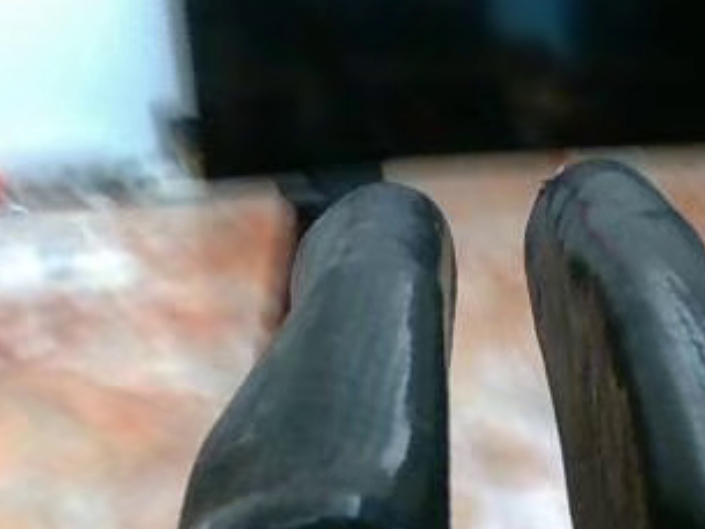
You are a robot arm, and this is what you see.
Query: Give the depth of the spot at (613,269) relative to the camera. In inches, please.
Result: approx. 3.0 in
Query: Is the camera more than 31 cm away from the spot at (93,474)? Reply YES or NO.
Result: YES
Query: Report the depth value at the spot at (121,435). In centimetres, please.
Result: approx. 45.9 cm
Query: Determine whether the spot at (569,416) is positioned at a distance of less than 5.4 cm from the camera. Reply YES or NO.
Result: NO
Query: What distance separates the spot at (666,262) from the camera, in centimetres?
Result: approx. 7.5 cm
